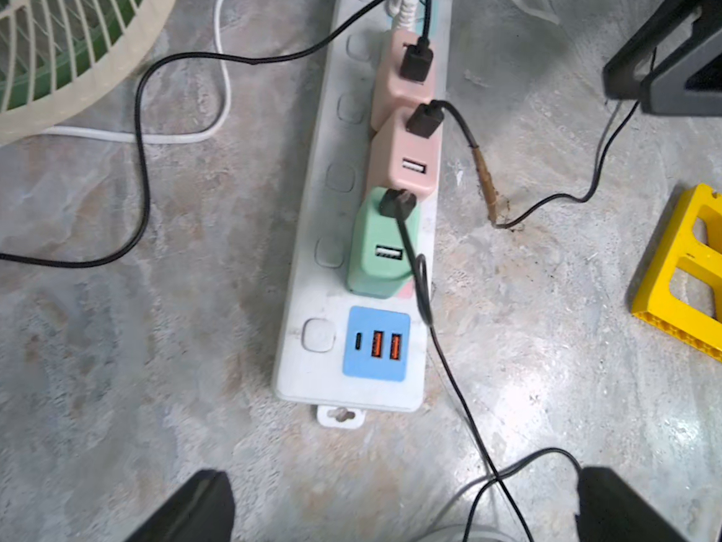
How far is it from the fingertips to the power strip, in millimetres? Return JSON. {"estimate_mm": 121}
The green adapter, left of the hand or right of it? Return JSON. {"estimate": "left"}
What advance is still needed to bring the fingertips level with the green adapter, in millimetres? Return JSON. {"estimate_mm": 98}
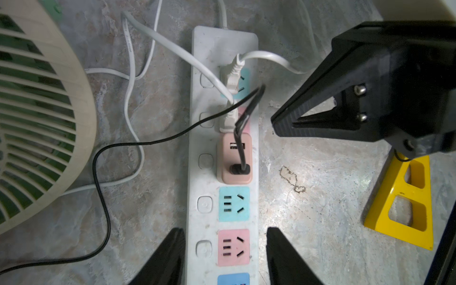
How far is it from the fingertips to the power strip, in millimetres? Return JSON. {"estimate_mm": 77}
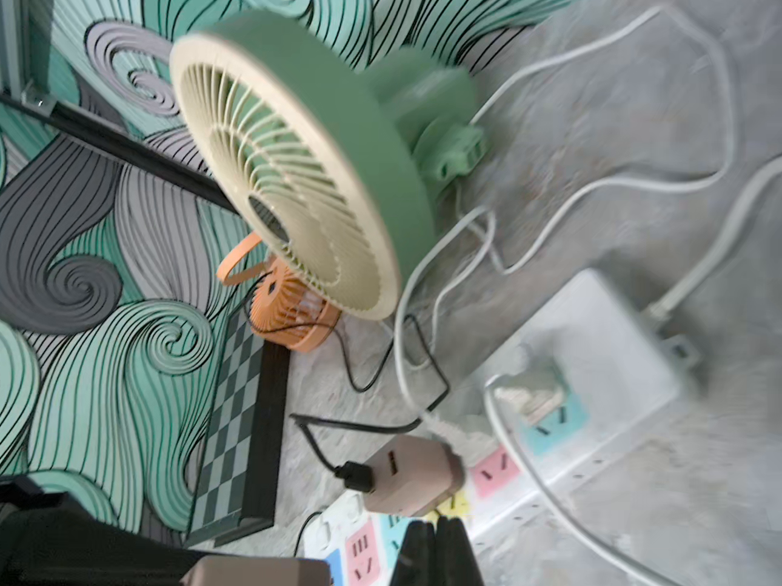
How far is it from the fingertips to the power strip, in millimetres? Return JSON. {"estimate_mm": 142}
